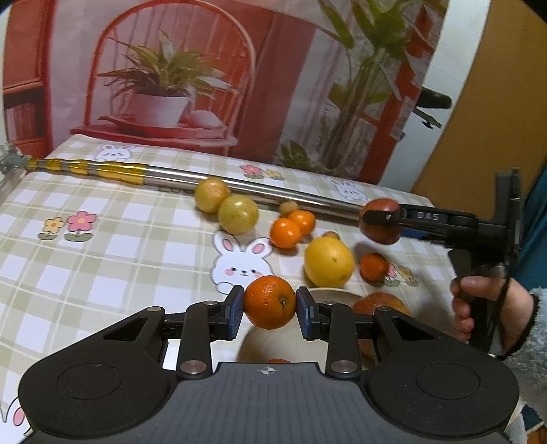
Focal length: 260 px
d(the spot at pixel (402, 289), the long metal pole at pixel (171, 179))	34 centimetres
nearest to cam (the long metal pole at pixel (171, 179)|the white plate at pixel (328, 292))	the white plate
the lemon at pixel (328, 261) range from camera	25 centimetres
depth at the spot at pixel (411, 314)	27 centimetres
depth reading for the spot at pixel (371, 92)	58 centimetres
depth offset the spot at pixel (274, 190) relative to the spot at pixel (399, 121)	-30 centimetres
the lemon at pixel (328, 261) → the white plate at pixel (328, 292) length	3 centimetres
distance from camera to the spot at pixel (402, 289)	30 centimetres
